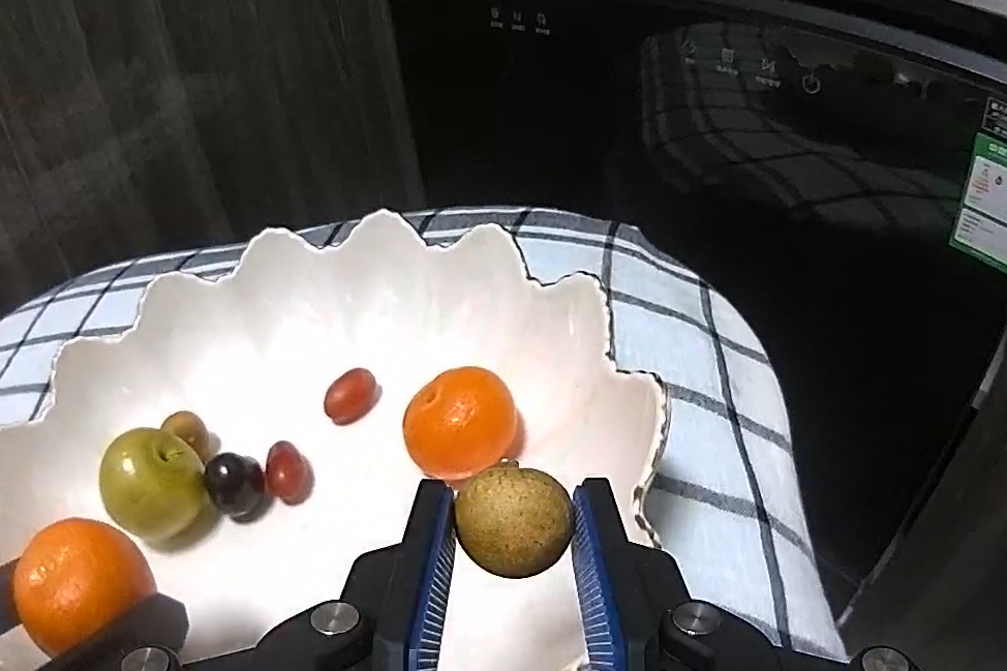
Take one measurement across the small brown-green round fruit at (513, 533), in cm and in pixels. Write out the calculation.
Actual span ≈ 2.3 cm
Edges: (513, 461), (513, 579)
Span in pixels = 579 − 461 = 118 px
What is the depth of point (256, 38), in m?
0.550
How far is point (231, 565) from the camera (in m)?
0.233
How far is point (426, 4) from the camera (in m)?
0.535
